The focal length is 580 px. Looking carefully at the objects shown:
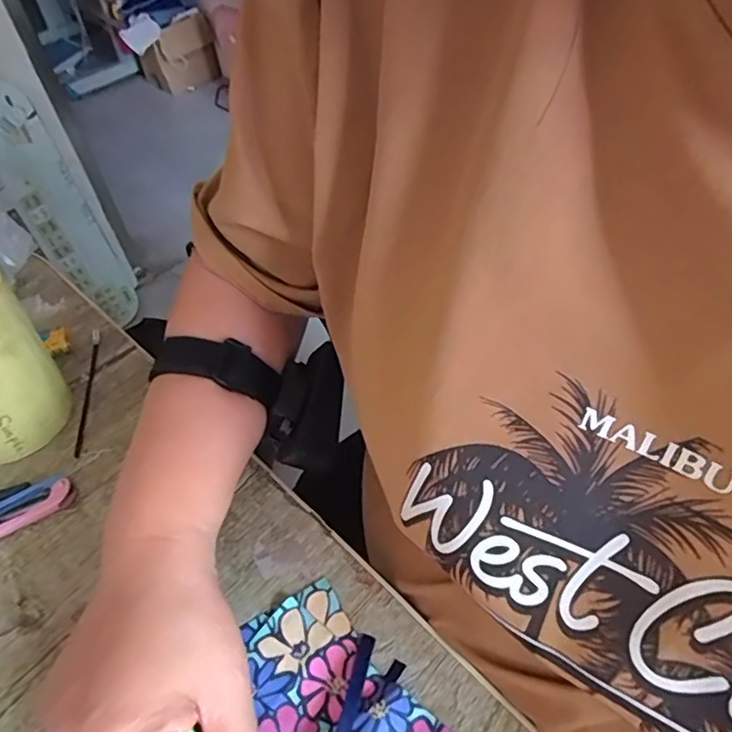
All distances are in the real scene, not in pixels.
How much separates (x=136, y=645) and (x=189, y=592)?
0.03m

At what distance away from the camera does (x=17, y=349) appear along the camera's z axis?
32.9 centimetres

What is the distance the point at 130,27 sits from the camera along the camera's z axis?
2.31 meters

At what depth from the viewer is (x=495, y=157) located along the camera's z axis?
0.535ft

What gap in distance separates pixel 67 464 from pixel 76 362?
0.09 meters

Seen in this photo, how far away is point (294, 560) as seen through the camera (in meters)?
0.31

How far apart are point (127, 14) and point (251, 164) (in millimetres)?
2647

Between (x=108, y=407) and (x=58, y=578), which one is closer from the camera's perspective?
(x=58, y=578)

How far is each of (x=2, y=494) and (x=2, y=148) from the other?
109.4 centimetres

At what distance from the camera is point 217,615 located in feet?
0.78

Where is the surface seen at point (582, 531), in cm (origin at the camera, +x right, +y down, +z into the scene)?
(6.9, 5.2, 18.2)

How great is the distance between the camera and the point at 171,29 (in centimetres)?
238.2

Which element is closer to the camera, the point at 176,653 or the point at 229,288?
the point at 176,653

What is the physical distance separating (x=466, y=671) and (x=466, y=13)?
26.4cm

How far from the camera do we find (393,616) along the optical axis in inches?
11.22

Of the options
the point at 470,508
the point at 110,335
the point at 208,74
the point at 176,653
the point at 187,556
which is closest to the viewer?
the point at 470,508

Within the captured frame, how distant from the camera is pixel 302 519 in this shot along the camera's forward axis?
0.32m

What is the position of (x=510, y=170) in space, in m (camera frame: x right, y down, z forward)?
(0.040, -0.055, 0.161)

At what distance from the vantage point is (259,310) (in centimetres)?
30.8

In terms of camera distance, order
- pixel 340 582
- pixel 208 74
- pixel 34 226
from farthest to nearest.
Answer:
pixel 208 74
pixel 34 226
pixel 340 582

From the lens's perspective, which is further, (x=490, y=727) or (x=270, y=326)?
(x=270, y=326)

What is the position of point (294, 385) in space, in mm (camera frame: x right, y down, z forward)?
(-40, 11, 320)

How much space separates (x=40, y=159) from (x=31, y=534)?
1168 millimetres
